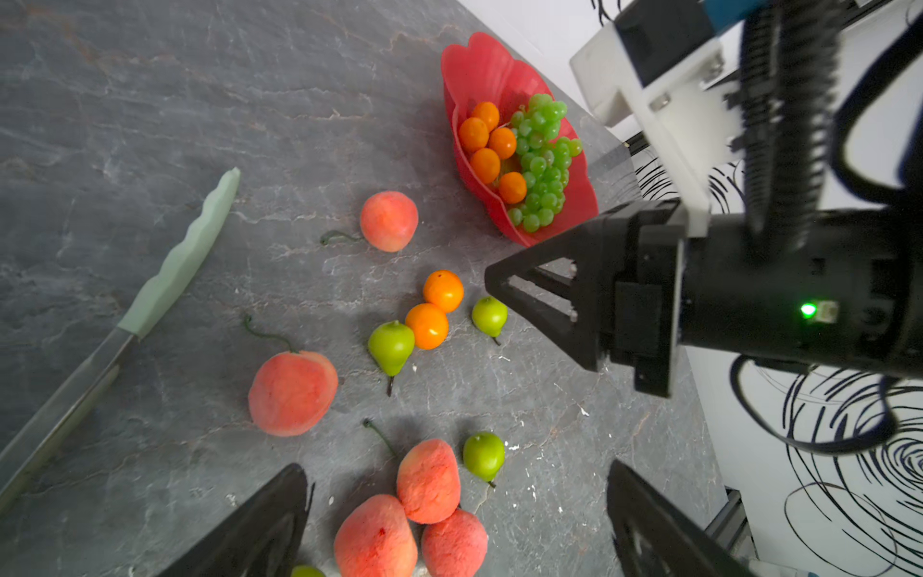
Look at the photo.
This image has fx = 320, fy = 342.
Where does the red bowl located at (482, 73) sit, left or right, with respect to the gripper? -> right
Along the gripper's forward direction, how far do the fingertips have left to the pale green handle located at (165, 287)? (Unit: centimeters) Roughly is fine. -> 7cm
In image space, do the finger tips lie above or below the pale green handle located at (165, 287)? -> below
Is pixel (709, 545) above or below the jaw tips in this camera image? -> below
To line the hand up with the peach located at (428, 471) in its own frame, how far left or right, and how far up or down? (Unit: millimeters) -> left 17mm, then down 87mm
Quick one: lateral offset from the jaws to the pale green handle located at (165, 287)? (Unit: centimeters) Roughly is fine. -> left 13cm
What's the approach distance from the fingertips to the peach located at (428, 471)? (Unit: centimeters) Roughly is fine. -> 7cm
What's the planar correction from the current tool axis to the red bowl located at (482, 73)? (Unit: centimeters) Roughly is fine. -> right 3cm, then up 13cm
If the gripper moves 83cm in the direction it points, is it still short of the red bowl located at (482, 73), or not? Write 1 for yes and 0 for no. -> 0
